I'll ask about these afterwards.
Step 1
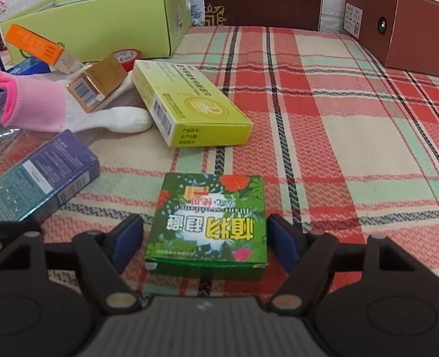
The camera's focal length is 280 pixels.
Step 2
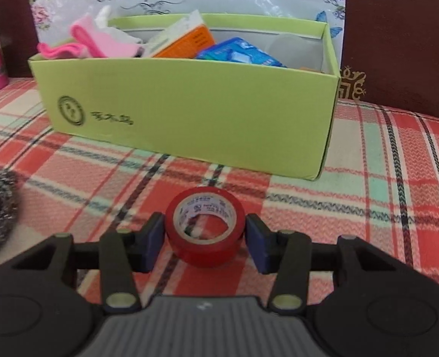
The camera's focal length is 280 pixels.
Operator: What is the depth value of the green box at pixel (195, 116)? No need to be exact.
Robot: 20 centimeters
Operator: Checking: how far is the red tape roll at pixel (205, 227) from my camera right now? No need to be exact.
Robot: 19 centimeters
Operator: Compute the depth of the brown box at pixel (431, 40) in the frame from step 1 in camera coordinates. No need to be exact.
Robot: 27 centimeters
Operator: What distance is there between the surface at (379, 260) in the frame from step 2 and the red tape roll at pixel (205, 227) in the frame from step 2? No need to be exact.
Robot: 13 centimeters
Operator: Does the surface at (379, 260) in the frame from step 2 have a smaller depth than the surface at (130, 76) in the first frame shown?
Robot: Yes
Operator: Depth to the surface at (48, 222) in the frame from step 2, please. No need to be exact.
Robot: 19 centimeters
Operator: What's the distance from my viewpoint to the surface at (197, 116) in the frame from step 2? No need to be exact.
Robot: 20 centimeters
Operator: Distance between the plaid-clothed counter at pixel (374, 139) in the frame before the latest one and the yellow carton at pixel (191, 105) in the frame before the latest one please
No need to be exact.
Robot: 16 centimeters
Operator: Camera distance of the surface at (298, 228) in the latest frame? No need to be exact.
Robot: 18 centimeters
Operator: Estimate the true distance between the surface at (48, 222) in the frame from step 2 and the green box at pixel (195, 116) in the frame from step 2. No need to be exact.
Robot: 14 centimeters
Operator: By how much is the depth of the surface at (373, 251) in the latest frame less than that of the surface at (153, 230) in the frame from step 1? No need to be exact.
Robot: 5 centimeters
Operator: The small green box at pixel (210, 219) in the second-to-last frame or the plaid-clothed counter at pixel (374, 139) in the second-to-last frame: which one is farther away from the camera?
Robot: The plaid-clothed counter
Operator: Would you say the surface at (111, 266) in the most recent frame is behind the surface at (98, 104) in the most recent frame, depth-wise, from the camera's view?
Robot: No
